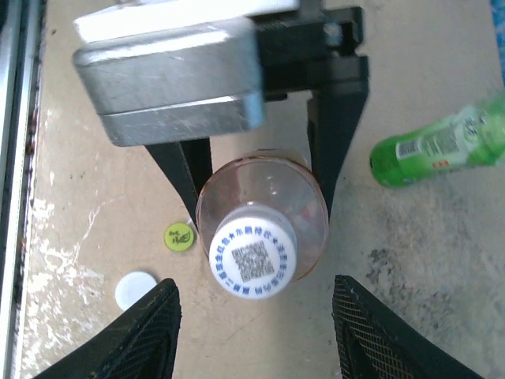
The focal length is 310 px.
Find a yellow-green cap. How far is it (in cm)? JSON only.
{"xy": [179, 234], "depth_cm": 31.5}
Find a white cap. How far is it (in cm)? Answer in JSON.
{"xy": [253, 246], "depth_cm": 10.1}
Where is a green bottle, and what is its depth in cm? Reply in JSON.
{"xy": [467, 138], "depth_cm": 28.9}
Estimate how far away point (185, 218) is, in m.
0.329
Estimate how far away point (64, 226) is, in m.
0.290
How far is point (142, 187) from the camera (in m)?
0.319
